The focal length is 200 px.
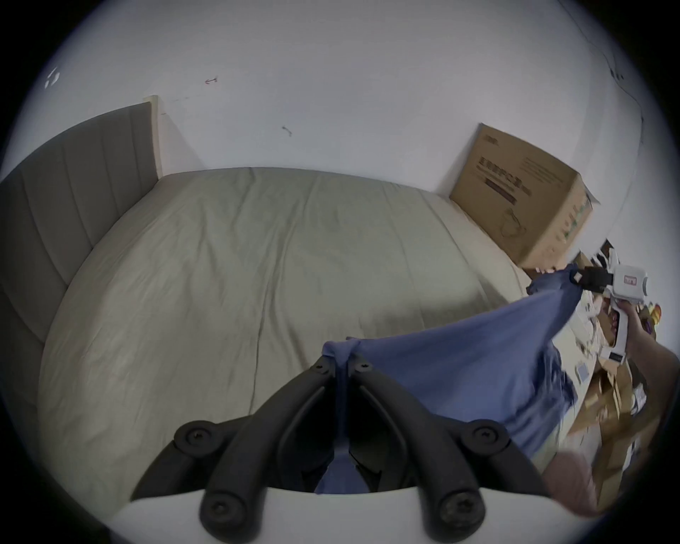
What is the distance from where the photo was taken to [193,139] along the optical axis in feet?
1.862

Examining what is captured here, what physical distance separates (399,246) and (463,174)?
32.42 inches

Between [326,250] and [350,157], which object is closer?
[326,250]

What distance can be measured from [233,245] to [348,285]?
0.247 metres

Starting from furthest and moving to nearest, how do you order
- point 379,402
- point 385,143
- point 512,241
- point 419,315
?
point 385,143, point 512,241, point 419,315, point 379,402

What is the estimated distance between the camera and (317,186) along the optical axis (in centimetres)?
66.7

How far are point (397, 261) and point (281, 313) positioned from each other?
0.907 ft

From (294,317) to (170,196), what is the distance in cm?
61.2

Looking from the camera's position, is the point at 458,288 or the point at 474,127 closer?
the point at 458,288

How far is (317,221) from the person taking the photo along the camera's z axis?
492mm

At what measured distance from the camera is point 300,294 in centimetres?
32.4

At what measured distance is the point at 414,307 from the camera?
0.353 m

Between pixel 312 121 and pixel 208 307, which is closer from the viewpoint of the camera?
pixel 208 307

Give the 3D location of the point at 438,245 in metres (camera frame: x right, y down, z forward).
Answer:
(0.291, -0.082, 0.547)

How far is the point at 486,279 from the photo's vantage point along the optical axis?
1.579 ft

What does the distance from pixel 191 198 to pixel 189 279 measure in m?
0.361

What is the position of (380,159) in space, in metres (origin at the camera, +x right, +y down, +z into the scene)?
(0.186, -0.525, 0.830)

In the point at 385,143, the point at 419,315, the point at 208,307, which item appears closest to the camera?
the point at 208,307

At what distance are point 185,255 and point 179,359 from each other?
0.220 metres

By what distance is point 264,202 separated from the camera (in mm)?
519

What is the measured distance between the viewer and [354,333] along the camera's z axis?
292 mm

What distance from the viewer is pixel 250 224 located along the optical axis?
1.422 feet

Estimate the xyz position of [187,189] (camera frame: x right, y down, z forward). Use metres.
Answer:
(-0.526, -0.288, 0.523)
